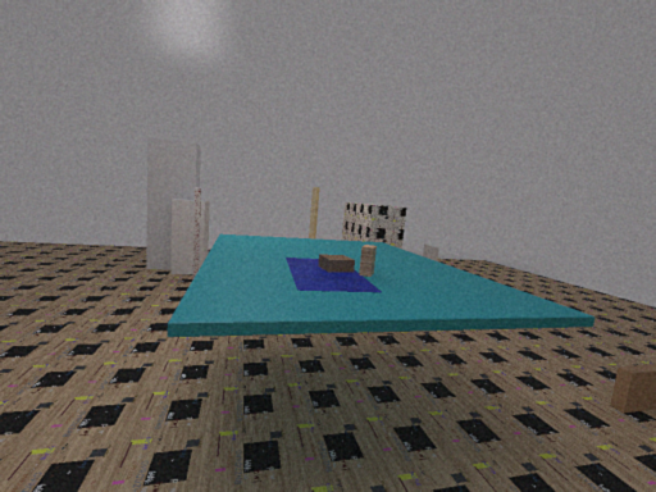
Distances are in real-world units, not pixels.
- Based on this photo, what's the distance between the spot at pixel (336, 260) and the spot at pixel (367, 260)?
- 10 cm
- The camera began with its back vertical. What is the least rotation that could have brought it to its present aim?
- 8 deg
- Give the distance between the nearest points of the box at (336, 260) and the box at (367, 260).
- 3 cm
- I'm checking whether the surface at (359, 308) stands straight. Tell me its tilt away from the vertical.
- 90 deg
